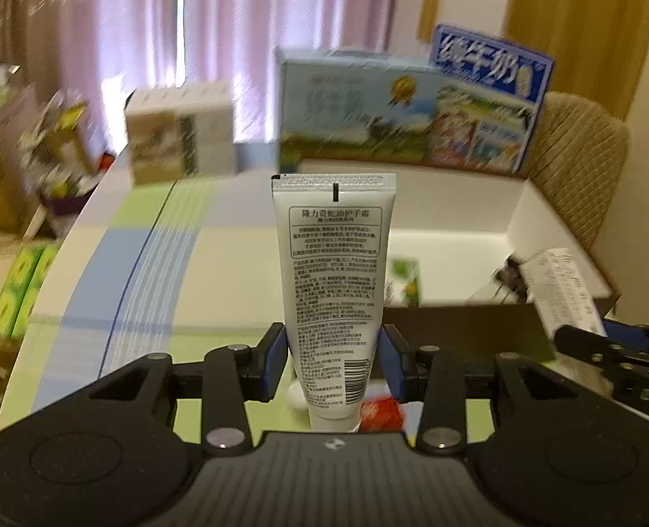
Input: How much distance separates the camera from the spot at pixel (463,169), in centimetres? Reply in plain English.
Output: Looking through the camera, the spot at pixel (463,169) is about 47.3 centimetres away.
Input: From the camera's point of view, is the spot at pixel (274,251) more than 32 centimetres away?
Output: yep
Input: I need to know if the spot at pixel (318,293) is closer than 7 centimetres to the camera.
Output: nope
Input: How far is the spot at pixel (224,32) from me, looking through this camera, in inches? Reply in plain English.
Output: The depth of the spot at pixel (224,32) is 48.0 inches.
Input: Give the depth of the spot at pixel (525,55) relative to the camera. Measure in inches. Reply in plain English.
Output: The spot at pixel (525,55) appears at a camera distance of 19.8 inches.
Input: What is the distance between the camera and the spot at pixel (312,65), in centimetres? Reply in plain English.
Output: The depth of the spot at pixel (312,65) is 49.8 centimetres.
